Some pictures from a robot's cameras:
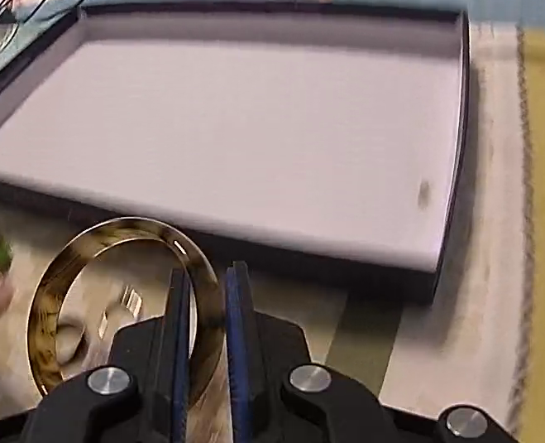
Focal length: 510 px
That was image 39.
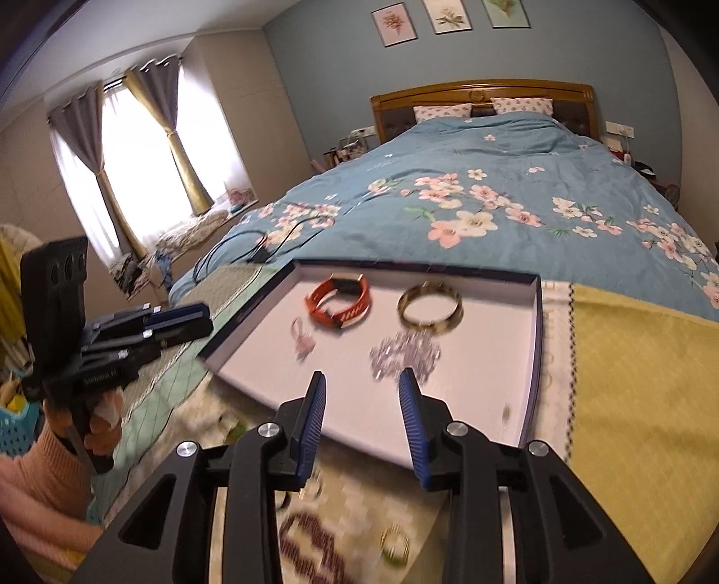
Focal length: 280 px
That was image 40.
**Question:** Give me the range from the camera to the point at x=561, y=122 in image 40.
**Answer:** 114.2 cm

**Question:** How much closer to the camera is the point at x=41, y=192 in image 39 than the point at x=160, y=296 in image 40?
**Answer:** 147.3 cm

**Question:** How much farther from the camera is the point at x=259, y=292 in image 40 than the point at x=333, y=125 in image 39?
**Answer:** 5.8 cm

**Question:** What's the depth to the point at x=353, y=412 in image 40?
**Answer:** 20.0 cm

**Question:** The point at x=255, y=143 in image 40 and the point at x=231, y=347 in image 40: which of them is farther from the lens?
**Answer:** The point at x=255, y=143 in image 40

